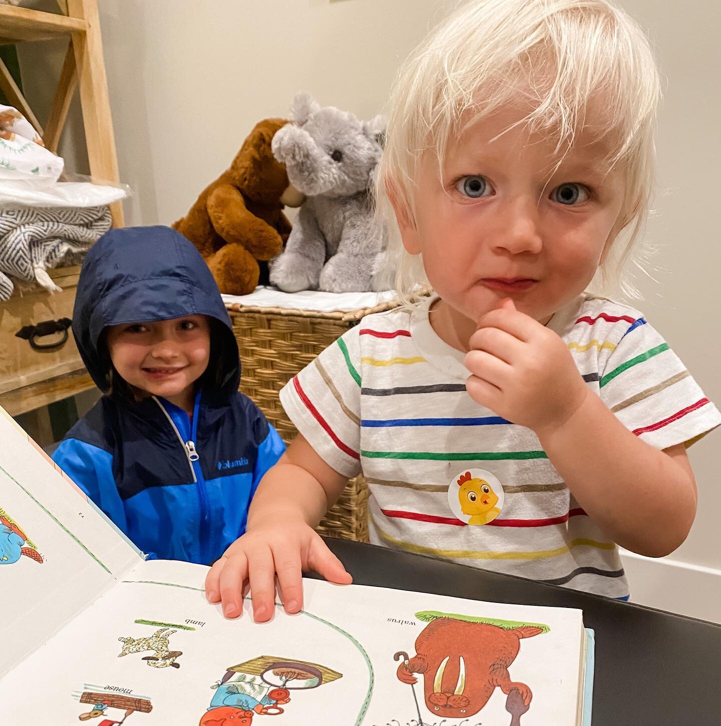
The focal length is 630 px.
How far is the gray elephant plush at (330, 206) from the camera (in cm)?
119.9
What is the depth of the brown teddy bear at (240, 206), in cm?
125.0
